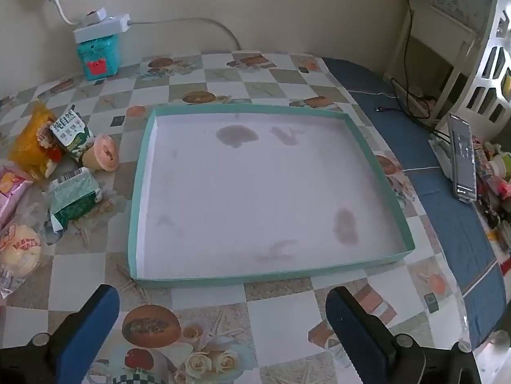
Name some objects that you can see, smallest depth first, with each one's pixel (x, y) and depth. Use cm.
green snack bag: [72, 195], 23.6 cm
teal box: [139, 210], 24.7 cm
orange snack bag: [36, 150], 24.8 cm
pink jelly cup: [103, 155], 26.8 cm
green snack bag: [75, 137], 27.0 cm
white rectangular tray: [223, 194], 27.2 cm
white power strip: [111, 25], 33.9 cm
teal box: [100, 58], 38.3 cm

